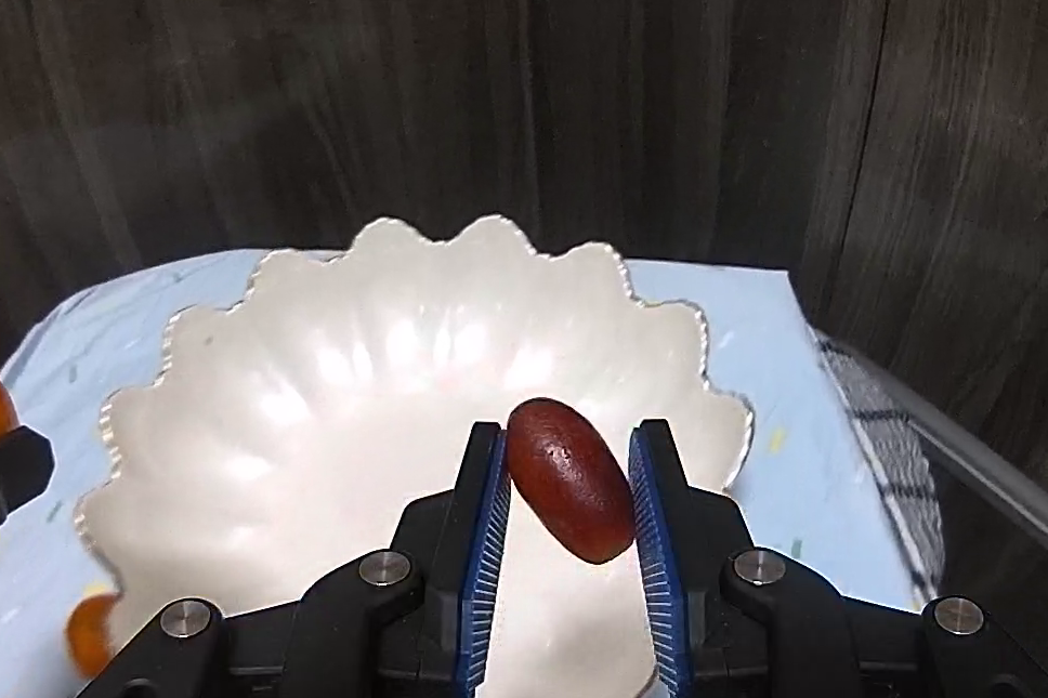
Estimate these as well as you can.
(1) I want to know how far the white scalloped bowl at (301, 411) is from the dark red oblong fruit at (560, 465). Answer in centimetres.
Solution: 26.8 centimeters
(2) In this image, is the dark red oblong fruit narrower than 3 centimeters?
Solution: yes
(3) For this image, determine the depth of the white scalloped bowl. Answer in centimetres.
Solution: 32.8 centimeters
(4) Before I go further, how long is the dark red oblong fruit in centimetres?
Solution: 3.1 centimeters
